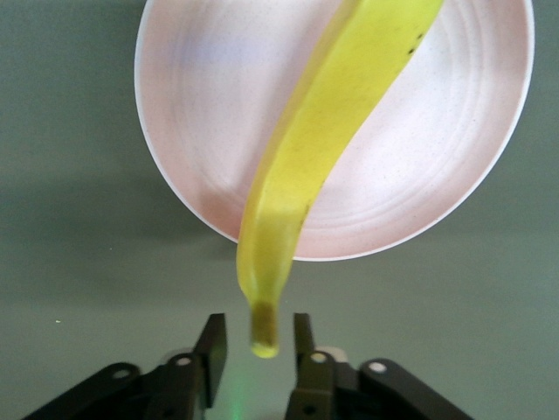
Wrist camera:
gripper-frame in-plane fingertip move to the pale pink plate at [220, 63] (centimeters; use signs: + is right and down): -2, -14
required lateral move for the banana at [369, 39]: right
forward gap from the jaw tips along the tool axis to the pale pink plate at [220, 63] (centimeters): 3
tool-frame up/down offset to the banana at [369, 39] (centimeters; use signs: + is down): -13
